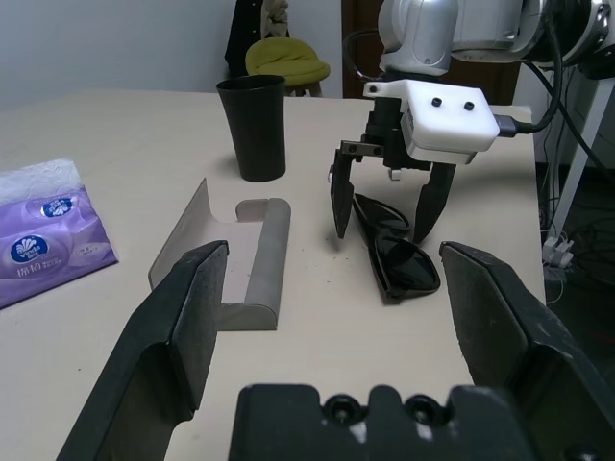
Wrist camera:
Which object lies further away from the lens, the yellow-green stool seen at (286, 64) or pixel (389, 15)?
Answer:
the yellow-green stool seen at (286, 64)
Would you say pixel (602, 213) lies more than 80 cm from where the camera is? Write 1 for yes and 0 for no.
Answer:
1
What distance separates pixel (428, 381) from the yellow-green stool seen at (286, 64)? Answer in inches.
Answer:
~71.5 in
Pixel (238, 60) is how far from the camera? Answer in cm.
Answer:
~222.0 cm
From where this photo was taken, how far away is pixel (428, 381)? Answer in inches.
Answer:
~8.9 in
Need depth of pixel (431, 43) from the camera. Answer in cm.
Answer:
~26.0 cm
